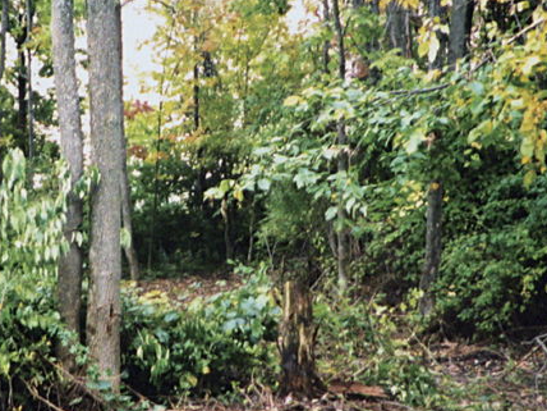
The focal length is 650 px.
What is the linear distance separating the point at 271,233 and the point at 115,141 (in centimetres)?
630

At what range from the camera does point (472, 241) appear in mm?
7903

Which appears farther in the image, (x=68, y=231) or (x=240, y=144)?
(x=240, y=144)

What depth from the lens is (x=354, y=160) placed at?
10.7 m

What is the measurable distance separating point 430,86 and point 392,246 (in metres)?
5.32

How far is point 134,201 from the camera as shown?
53.5ft

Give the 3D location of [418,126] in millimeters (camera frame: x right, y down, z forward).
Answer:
(993, -541, 4526)

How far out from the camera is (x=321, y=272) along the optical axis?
1085 cm

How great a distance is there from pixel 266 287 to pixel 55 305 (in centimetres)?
192

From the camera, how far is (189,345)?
5.50m

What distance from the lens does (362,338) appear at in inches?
262

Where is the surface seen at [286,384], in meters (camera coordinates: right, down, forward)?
(0.12, 1.56, 5.56)

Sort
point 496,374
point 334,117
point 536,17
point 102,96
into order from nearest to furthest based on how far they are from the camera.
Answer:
point 536,17 < point 334,117 < point 102,96 < point 496,374

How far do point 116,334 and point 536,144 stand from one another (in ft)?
11.4

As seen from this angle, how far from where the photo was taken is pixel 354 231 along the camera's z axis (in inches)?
284

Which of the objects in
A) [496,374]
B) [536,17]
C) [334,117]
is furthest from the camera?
[496,374]

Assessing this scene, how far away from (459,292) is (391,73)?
2.95 m

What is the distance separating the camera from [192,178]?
15.9 meters

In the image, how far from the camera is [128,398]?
5.18m

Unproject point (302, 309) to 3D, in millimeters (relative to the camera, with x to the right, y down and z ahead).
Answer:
(251, 911, 5651)

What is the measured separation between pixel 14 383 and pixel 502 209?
5.98 meters

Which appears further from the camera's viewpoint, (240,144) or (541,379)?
(240,144)

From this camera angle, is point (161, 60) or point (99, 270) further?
point (161, 60)
